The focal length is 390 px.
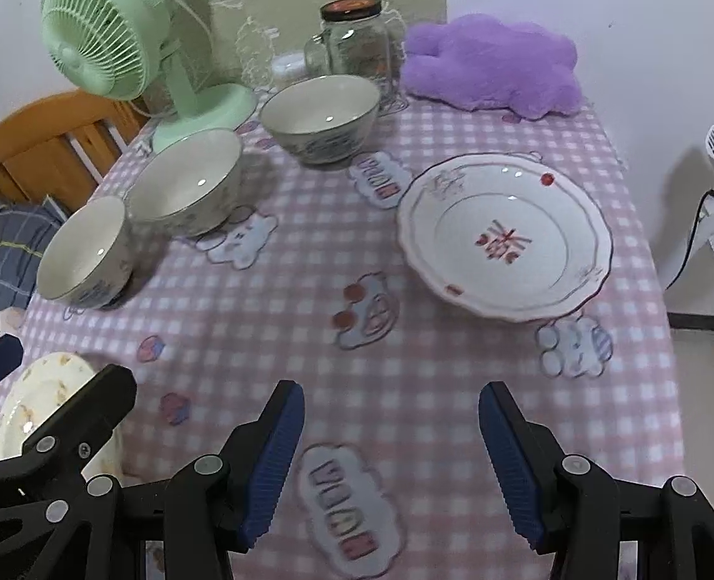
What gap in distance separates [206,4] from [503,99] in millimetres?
458

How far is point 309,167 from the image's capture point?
0.409m

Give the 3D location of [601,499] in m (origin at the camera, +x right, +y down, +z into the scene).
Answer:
(0.048, 0.042, 0.057)

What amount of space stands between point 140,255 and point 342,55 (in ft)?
1.059

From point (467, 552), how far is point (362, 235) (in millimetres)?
266

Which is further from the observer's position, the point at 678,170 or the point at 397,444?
the point at 678,170

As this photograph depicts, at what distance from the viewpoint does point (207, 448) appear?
0.255m

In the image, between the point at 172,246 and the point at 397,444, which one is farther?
the point at 172,246

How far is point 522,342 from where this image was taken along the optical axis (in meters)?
0.262

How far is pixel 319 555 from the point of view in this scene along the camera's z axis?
20.5 cm

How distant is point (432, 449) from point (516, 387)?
0.238 feet

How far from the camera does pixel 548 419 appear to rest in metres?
0.228

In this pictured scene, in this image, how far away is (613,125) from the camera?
47.3 centimetres

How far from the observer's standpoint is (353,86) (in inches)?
14.99

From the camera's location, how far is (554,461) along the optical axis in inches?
2.87

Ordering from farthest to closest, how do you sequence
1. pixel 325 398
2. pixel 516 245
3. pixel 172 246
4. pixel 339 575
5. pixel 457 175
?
pixel 172 246
pixel 457 175
pixel 516 245
pixel 325 398
pixel 339 575

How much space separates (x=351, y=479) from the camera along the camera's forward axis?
231mm

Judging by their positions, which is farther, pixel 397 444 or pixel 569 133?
pixel 569 133

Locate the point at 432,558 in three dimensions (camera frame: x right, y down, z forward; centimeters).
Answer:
(4.3, 16.7, 19.4)

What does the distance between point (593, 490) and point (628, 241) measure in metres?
0.320

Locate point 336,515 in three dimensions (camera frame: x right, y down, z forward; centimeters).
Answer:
(-1.6, 14.5, 21.8)

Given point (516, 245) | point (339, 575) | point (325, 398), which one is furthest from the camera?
point (516, 245)

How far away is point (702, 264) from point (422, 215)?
885 mm
